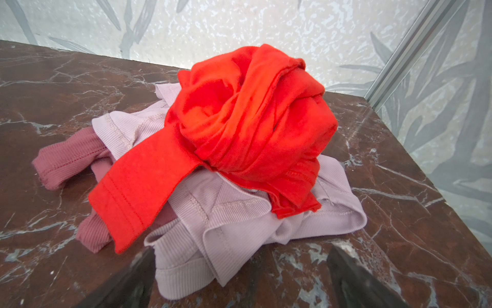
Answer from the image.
<question>Which way does the lilac cloth @ [239, 221] have to go in the picture to reach the red cloth @ [239, 120]? Up or down?</question>
<answer>up</answer>
<question>If the gripper moves 1.4 cm forward, will its fingertips overshoot the lilac cloth @ [239, 221]? Answer yes or no.</question>
<answer>no</answer>
